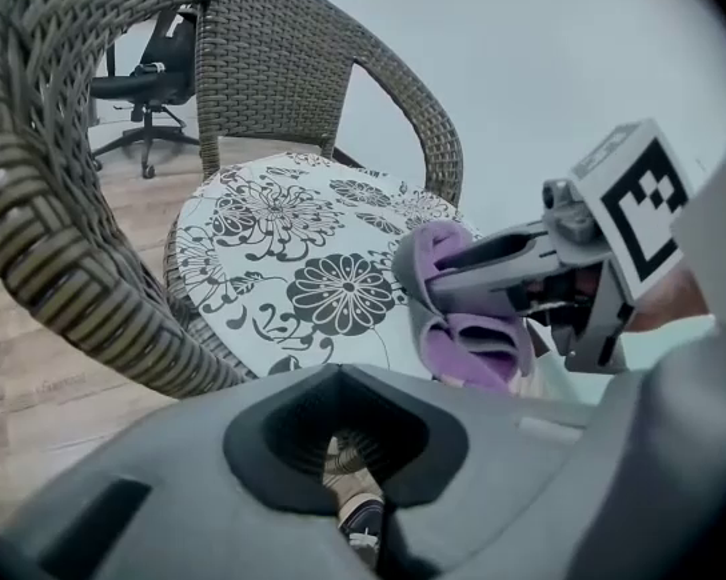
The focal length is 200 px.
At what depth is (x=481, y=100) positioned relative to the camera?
29.73 inches

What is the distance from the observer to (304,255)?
0.513ft

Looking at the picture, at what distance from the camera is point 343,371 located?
105mm

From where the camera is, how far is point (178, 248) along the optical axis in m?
0.10

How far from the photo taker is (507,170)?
841 millimetres

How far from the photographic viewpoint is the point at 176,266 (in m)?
0.10

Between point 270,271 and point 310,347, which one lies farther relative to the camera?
point 270,271

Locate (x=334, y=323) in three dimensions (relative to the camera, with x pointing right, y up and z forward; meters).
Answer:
(-0.018, -0.021, 0.128)

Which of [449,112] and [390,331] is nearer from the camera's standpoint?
[390,331]

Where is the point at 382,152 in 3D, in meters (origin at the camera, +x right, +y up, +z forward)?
(0.164, 1.005, 1.292)

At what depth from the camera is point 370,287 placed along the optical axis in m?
0.16

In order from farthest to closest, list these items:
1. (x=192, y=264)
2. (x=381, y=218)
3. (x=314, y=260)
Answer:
(x=381, y=218), (x=314, y=260), (x=192, y=264)

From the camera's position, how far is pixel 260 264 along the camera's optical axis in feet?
0.42

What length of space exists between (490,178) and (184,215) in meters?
1.28

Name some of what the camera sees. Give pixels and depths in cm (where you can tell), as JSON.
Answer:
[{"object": "cloth", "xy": [473, 343]}, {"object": "office chair", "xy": [151, 88]}, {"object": "seat", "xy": [298, 250], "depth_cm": 15.8}]

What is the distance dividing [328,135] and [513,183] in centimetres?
104.0

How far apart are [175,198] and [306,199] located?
757 mm

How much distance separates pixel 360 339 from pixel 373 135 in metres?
1.67
